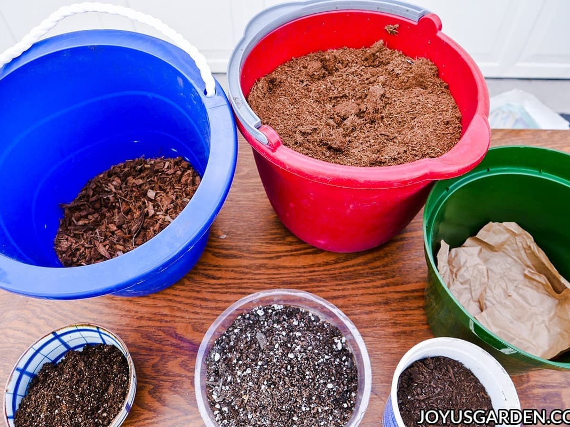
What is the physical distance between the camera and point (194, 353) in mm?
669

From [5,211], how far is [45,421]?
33 cm

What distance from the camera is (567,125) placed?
142 centimetres

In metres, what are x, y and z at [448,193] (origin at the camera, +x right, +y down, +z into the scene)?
(0.25, -0.03, 0.66)

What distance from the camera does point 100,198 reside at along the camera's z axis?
816mm

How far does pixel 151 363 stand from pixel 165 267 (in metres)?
0.23

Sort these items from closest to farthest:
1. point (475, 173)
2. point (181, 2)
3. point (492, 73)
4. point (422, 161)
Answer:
point (422, 161) < point (475, 173) < point (181, 2) < point (492, 73)

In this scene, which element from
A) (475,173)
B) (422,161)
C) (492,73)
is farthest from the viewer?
(492,73)

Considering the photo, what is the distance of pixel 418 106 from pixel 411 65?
0.09 meters

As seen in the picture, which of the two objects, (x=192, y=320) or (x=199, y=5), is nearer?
(x=192, y=320)

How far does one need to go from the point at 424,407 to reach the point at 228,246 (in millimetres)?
412

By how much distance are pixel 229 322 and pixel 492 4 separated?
4.81 feet

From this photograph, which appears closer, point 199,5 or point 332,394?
point 332,394

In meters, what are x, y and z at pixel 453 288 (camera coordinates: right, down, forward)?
(0.27, 0.12, 0.69)

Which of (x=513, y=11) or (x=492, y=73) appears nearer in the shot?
(x=513, y=11)

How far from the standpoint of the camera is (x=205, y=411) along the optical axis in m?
0.59

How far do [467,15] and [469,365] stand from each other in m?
1.37

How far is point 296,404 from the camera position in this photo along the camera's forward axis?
604 millimetres

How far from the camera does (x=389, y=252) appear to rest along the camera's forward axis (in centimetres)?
77

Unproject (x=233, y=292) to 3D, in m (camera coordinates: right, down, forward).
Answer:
(-0.09, 0.14, 0.73)

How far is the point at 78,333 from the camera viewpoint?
62 cm

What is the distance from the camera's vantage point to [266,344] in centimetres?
65

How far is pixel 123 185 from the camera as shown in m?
0.82
